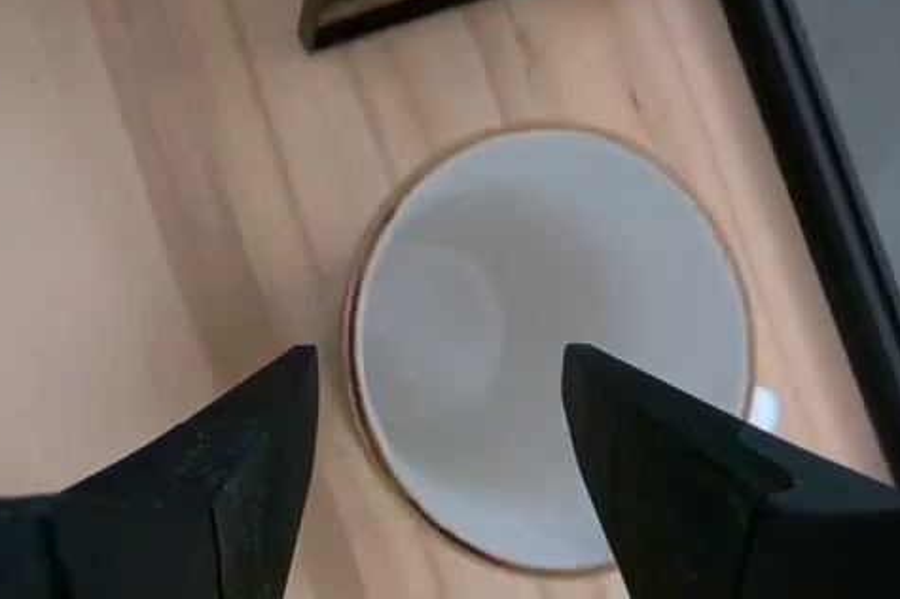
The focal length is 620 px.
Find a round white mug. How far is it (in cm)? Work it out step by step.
Location: (542, 247)
Endpoints: (389, 475), (699, 211)
Span in pixels = √((699 - 389)² + (475 - 211)²) = 407 px
True span ≈ 8.9 cm
Depth = focal length · true span / span in pixels = 620 · 8.9 / 407 = 13.6 cm
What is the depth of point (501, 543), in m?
0.12
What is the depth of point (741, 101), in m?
0.29
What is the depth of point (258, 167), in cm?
23.6
